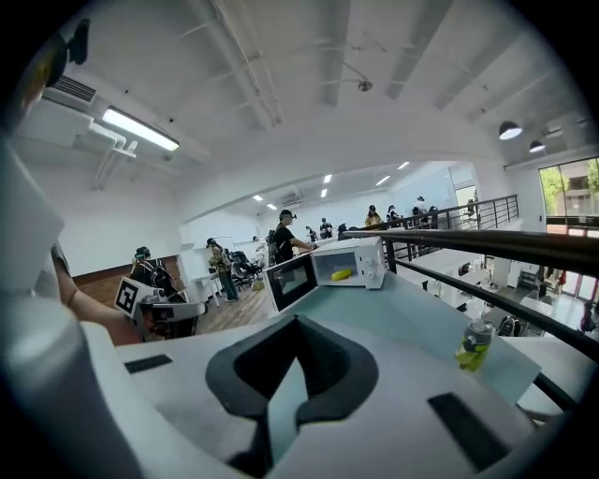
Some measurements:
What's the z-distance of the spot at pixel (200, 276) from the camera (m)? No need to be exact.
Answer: Around 3.04 m.
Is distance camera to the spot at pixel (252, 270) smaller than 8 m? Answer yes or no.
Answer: yes
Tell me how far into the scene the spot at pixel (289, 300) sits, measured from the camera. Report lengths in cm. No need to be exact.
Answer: 76 cm or so.
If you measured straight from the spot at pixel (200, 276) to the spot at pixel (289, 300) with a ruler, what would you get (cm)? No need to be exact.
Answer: My estimate is 333 cm.
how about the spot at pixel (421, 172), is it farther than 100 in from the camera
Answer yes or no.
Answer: yes
